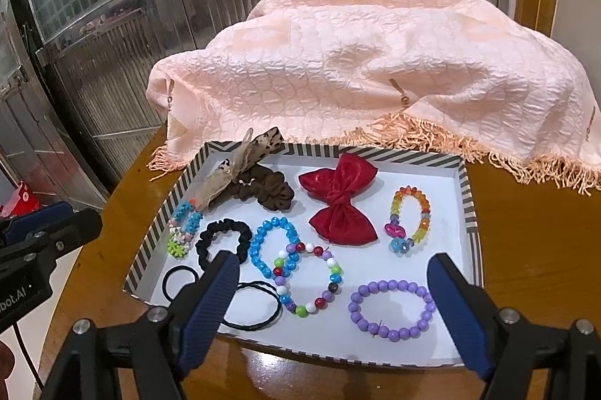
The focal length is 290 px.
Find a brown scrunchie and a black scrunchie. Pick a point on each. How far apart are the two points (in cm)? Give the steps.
Brown scrunchie: at (258, 182), depth ≈ 31.2 cm
Black scrunchie: at (226, 225), depth ≈ 29.6 cm
Offset across the image ≈ 5.7 cm
Depth offset = 31.2 − 29.6 = 1.6 cm
Distance = √(offset across the image² + depth offset²) = √(5.7² + 1.6²) = 5.9 cm
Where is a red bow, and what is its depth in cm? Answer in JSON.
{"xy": [339, 222], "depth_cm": 28.4}
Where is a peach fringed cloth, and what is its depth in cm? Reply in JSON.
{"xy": [318, 63], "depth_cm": 37.0}
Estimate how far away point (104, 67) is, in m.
0.723
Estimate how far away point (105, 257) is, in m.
0.289
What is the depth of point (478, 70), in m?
0.310
